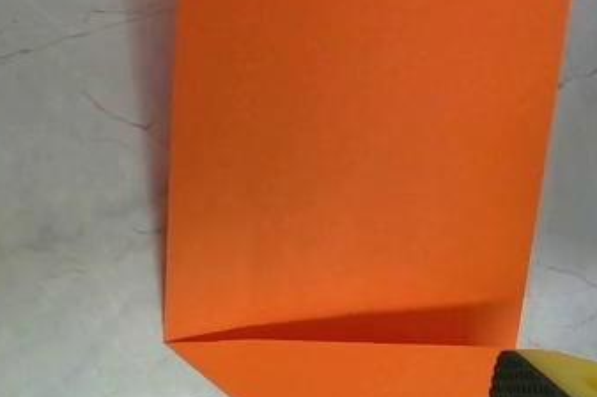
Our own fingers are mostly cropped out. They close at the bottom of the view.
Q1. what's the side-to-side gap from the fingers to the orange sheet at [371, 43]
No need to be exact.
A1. 3 cm to the right

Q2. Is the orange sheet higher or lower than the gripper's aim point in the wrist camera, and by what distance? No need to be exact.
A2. 2 cm up

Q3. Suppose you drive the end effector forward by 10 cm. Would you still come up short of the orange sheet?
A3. Nope

